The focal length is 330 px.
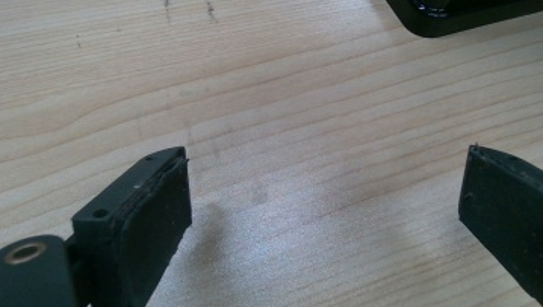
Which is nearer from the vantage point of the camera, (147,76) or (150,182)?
(150,182)

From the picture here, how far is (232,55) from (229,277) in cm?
9.6

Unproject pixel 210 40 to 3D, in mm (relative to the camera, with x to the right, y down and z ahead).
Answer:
(-29, -54, 156)

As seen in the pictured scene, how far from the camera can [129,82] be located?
146mm

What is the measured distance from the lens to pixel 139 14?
165 mm

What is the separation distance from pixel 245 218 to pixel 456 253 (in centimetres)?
7.4

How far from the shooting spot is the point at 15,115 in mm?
140

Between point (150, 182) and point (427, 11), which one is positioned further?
point (427, 11)

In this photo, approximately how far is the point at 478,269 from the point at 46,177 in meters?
0.159

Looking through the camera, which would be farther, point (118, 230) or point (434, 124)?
point (434, 124)

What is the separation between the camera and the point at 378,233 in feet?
0.377

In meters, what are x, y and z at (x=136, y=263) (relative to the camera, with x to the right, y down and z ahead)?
(-0.027, 0.022, 0.069)

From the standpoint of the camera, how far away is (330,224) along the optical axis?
0.117 metres

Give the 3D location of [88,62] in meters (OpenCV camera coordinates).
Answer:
(-0.083, -0.041, 0.152)

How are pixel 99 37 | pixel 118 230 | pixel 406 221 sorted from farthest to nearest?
1. pixel 99 37
2. pixel 406 221
3. pixel 118 230

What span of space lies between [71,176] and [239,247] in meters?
0.070

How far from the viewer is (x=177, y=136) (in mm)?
134

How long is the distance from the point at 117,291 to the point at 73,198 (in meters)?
0.073

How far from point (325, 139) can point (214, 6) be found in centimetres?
9.3

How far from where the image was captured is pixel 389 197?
120 millimetres

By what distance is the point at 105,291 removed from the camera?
0.066 m

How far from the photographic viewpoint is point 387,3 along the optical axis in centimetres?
16.4

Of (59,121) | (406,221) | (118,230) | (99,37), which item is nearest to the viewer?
(118,230)
